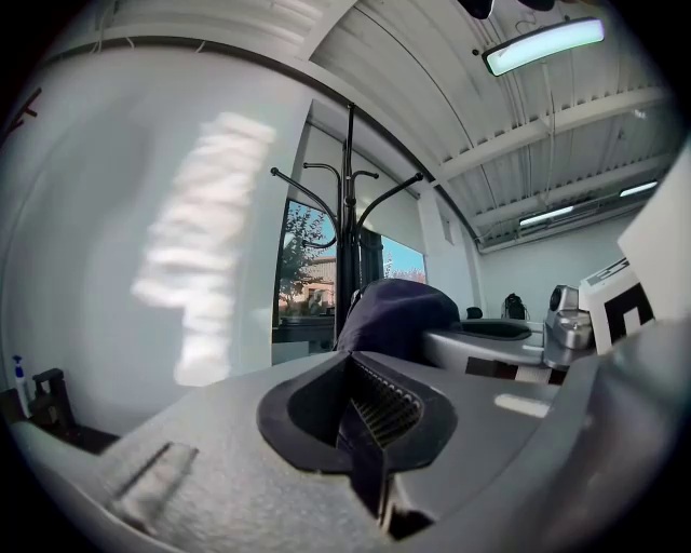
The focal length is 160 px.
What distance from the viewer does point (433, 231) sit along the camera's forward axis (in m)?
1.75

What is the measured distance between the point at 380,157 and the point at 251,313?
5.586 ft

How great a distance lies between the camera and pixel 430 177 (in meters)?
1.76

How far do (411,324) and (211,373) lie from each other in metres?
0.52

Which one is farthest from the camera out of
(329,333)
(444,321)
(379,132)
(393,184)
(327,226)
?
(393,184)

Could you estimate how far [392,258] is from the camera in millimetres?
1413

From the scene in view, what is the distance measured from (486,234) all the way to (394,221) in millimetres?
2997

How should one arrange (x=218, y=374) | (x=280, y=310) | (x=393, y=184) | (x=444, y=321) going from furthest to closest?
(x=393, y=184)
(x=280, y=310)
(x=218, y=374)
(x=444, y=321)

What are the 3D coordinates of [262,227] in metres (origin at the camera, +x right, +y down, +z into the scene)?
(-0.280, -0.158, 0.500)

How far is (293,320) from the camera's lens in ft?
2.50

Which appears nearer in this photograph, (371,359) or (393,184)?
(371,359)

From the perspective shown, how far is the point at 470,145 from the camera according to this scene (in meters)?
1.40

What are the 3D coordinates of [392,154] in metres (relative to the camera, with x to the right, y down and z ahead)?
(0.456, -1.197, 1.384)

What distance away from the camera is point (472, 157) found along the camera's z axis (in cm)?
143.9

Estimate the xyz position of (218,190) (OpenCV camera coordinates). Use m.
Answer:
(-0.416, -0.273, 0.414)

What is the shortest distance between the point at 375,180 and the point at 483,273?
336.8cm

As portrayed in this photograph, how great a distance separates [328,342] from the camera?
2.817 feet

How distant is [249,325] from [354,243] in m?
0.38

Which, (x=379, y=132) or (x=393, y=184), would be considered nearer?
(x=379, y=132)

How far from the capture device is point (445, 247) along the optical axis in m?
1.66

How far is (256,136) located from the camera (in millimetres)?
515

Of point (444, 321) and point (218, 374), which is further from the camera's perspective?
point (218, 374)

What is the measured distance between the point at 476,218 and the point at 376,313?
12.297 feet
